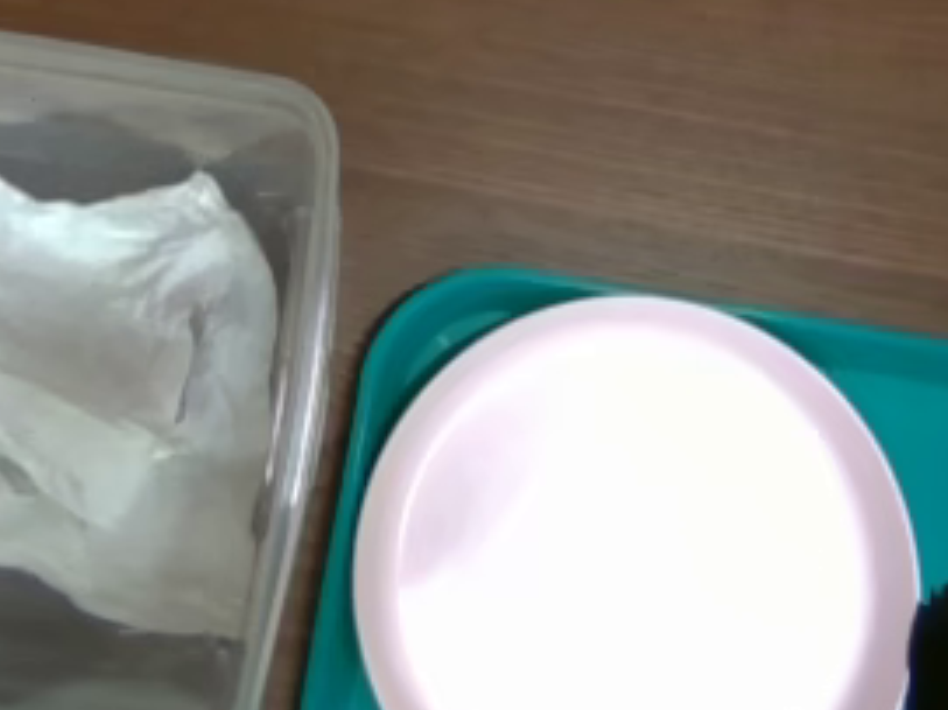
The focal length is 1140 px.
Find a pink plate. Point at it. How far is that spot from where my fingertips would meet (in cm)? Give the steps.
Where the fingertips would meet: pixel (362, 626), depth ≈ 9.5 cm
Pink plate: pixel (638, 585), depth ≈ 39.2 cm
Ahead = object depth − fingertip depth = 39.2 − 9.5 = 29.7 cm
Right of the fingertips ≈ 9.2 cm
Down from the fingertips ≈ 9.1 cm
Straight-line distance = √(ahead² + right² + down²) = √(29.7² + 9.2² + 9.1²) = 32.4 cm
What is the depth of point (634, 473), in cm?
39.8
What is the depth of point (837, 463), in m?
0.389
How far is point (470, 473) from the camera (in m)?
0.396
